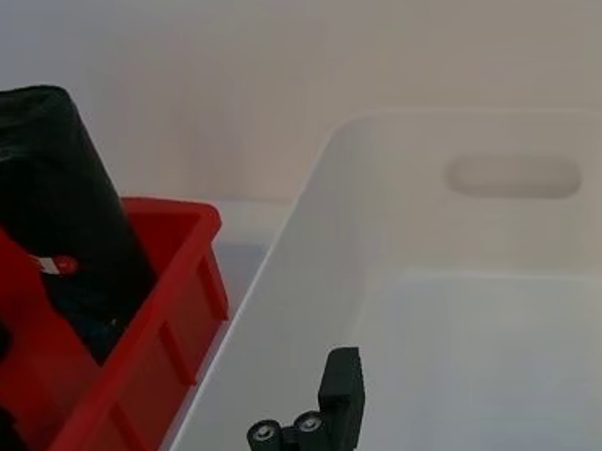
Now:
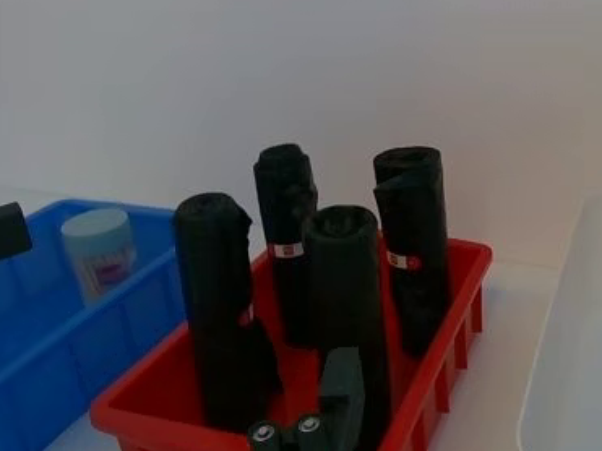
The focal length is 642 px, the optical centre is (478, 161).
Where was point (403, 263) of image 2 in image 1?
[51, 267]
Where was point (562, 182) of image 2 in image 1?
[329, 96]
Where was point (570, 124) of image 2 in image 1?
[323, 16]
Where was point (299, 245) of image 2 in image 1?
out of view
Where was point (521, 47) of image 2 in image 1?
out of view
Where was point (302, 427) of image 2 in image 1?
on the gripper
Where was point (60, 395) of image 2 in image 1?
out of view
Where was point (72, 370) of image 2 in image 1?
out of view
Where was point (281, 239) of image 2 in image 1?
out of view
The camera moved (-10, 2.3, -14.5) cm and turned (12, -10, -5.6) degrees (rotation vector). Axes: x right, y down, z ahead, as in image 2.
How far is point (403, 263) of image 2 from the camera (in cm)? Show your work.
Same point in image 1: (51, 267)
Lens distortion: small
Corrected for the turn = (51, 267) rotated by (-12, 10, 5.6) degrees = (167, 359)
Parallax in x = 167 - 403 = -236 px
Pixels from centre = 167 - 478 = -311 px
Depth = (focal length * move right - pixels from centre * move ahead) / parallax = (642 * (-10) - (-311) * (-14.5)) / (-236) = (-6420 - 4509.5) / (-236) = -10929.5 / (-236) = 46.3 cm
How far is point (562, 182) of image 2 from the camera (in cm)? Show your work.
Same point in image 1: (329, 96)
Lens distortion: small
Corrected for the turn = (329, 96) rotated by (-12, 10, 5.6) degrees = (444, 223)
Parallax in x = 444 - 562 = -118 px
Pixels from centre = 444 - 478 = -34 px
Depth = (focal length * move right - pixels from centre * move ahead) / parallax = (642 * (-10) - (-34) * (-14.5)) / (-118) = (-6420 - 493) / (-118) = -6913 / (-118) = 58.6 cm
